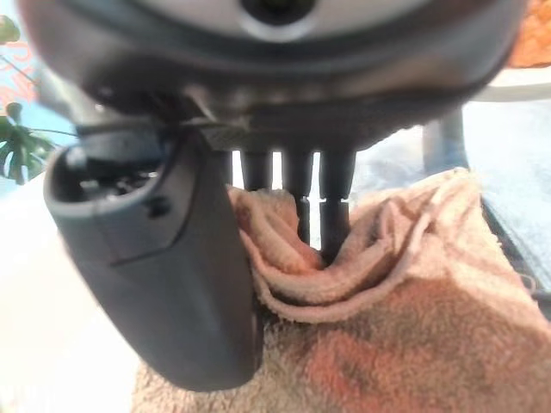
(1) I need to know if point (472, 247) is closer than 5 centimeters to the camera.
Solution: no
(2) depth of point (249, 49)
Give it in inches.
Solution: 1.7 inches
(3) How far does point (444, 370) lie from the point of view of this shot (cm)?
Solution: 8.2 centimeters
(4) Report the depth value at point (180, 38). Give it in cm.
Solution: 4.1 centimeters
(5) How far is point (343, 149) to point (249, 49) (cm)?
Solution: 4.5 centimeters
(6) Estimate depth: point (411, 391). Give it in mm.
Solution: 81 millimeters
